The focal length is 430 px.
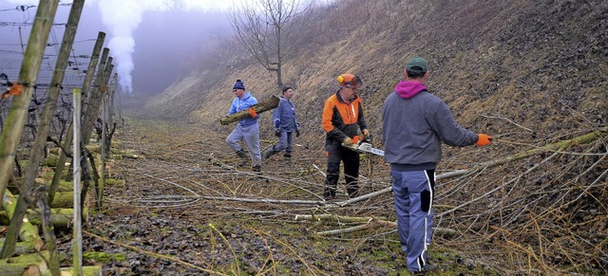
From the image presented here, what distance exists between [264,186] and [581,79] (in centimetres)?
600

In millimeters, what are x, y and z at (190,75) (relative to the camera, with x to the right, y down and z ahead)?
(-11793, -6513, 44469)

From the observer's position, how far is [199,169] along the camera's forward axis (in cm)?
726

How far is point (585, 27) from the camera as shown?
29.6ft

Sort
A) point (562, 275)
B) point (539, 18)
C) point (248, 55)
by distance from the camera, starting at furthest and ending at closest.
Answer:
point (248, 55), point (539, 18), point (562, 275)

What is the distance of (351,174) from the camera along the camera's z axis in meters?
6.11

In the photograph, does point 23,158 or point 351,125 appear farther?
point 23,158

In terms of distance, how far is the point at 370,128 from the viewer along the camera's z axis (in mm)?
11359

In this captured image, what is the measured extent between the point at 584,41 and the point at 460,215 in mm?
6072

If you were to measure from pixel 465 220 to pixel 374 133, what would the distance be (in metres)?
6.11

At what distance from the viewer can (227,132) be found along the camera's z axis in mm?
19453

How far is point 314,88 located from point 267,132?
3061mm

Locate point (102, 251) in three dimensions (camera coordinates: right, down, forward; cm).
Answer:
(-185, 104, 391)

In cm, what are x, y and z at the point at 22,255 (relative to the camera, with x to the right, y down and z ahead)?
(-205, 86, 312)

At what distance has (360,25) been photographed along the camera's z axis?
71.3ft

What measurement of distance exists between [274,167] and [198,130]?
38.8 ft

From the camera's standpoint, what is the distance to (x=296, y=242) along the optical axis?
4.58m

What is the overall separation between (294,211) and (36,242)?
3011 mm

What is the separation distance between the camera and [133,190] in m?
6.46

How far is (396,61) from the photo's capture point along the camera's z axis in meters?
14.7

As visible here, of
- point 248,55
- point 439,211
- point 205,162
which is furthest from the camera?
point 248,55

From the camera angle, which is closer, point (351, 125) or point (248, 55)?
point (351, 125)

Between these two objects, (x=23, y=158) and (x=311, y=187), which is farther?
(x=23, y=158)
